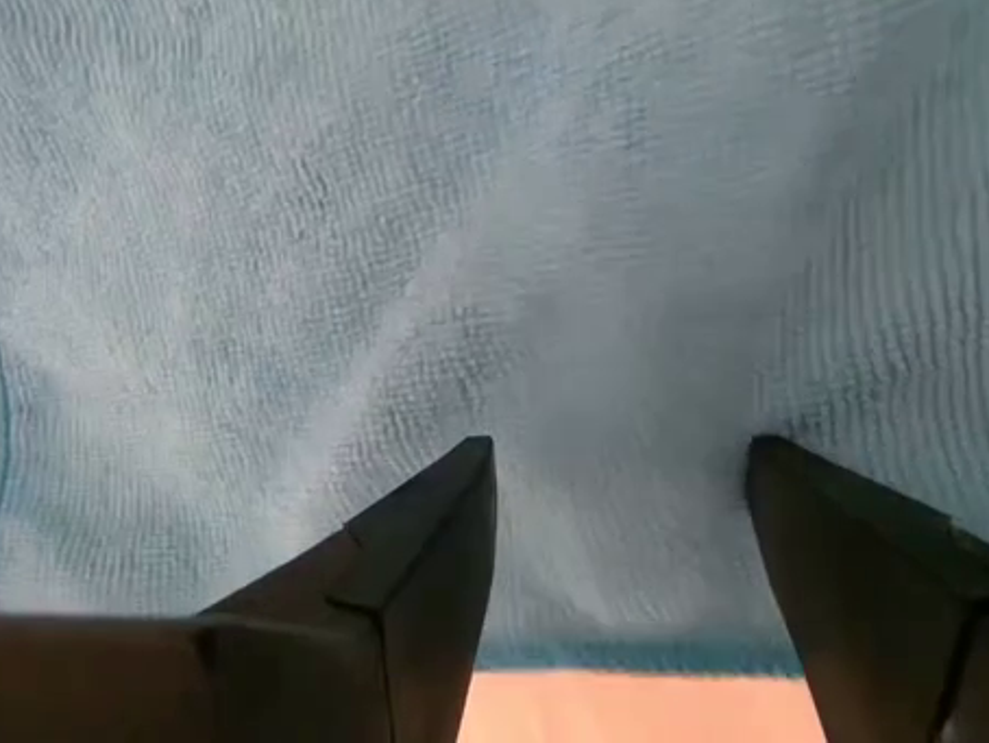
Measured left/right from the fingertips, the cloth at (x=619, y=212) sits 2 mm left.
The forward offset of the cloth from the gripper's fingertips along the gripper's axis is 12 mm.
On the wrist cam picture, the cloth is away from where the fingers aim, vertically, by 40 mm up.
